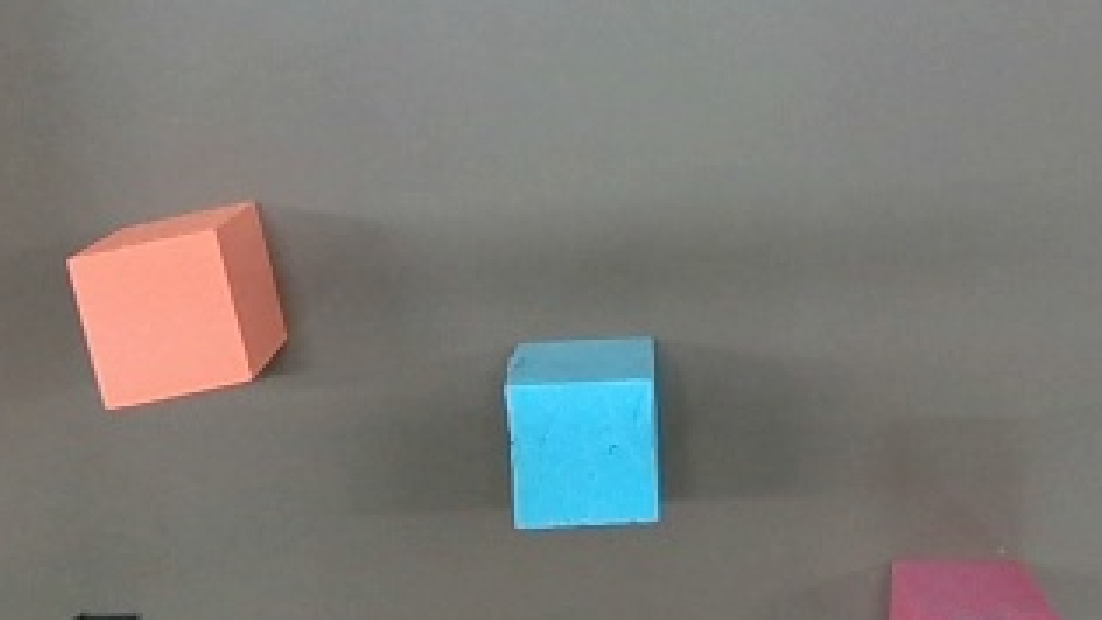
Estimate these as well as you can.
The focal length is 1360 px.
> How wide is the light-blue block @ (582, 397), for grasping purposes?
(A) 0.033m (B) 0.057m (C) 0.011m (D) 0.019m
(B) 0.057m
